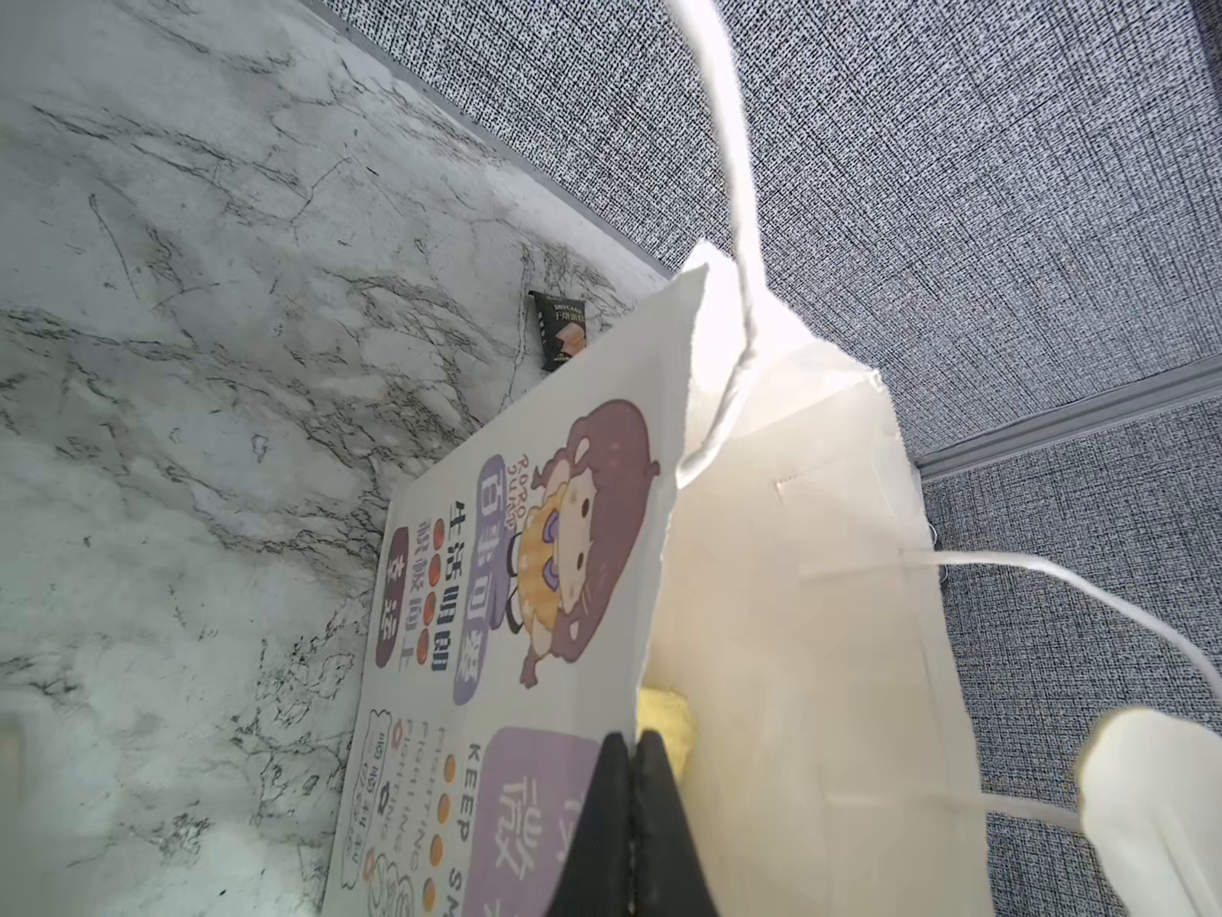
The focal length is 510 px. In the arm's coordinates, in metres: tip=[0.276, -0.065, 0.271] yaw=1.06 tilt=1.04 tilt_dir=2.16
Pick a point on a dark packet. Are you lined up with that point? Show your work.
Dark packet: at (561, 329)
Spot straight below the gripper: (538, 757)
Error right in the image: about 0.125 m
Error up in the image: about 0.299 m
Image right, in the arm's axes = (cos(yaw), sin(yaw)) = (cos(1.06), sin(1.06)) = (0.489, 0.872)
Image up, in the arm's axes = (-sin(yaw), cos(yaw)) = (-0.872, 0.489)
Move = error right * image right + error up * image up = 0.125 * (0.489, 0.872) + 0.299 * (-0.872, 0.489) = (-0.200, 0.255) m
Target = tip + move = (0.276, -0.065) + (-0.200, 0.255) = (0.076, 0.190) m
Length of the move = sqrt((-0.200)^2 + 0.255^2) = 0.324 m
Lined up (within 0.02 m)? 0.324 >= 0.02, so no
